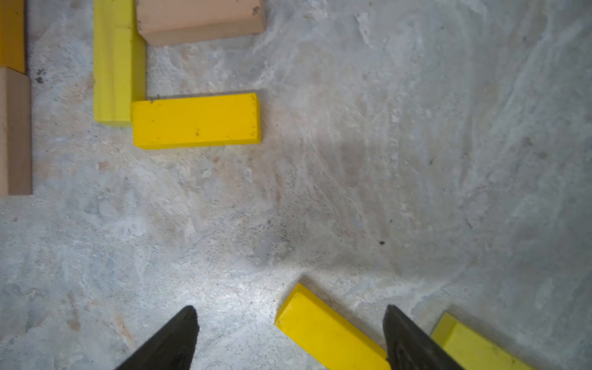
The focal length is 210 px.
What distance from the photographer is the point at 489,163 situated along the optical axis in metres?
0.147

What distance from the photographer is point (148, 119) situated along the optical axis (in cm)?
15.0

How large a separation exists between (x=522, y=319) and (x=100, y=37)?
0.358 m

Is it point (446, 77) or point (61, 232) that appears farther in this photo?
point (61, 232)

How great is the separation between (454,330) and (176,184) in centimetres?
22.1

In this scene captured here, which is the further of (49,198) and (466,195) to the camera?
(49,198)

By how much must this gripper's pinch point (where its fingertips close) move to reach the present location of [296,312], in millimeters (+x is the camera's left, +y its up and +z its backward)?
(-6, -24, -48)

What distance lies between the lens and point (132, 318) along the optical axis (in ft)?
0.552

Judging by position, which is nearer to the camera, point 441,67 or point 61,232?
point 441,67

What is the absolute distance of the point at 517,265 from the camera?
0.147 meters

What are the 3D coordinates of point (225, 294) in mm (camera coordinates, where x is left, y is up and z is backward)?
(48, -71, -162)

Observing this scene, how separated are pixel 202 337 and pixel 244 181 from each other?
0.120 m

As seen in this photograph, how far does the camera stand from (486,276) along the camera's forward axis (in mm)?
148

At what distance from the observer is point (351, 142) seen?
6.06 inches

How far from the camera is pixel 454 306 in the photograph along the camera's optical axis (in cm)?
15.0

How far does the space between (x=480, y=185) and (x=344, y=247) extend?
0.345 ft

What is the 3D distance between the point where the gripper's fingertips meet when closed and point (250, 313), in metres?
0.080

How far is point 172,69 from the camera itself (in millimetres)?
164

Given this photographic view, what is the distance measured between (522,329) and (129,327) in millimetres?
297

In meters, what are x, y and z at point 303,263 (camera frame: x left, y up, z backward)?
(-0.013, -0.048, -0.157)

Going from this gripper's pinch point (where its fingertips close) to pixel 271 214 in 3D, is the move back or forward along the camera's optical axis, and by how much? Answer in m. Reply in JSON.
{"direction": "forward", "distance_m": 0.064}

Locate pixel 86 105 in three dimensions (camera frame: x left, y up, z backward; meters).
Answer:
(0.163, 0.070, -0.169)

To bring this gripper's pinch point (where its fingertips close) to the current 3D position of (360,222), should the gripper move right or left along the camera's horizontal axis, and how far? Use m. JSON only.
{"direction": "right", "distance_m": 0.054}

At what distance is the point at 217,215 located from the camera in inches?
6.38

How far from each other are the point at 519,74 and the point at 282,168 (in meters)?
0.177
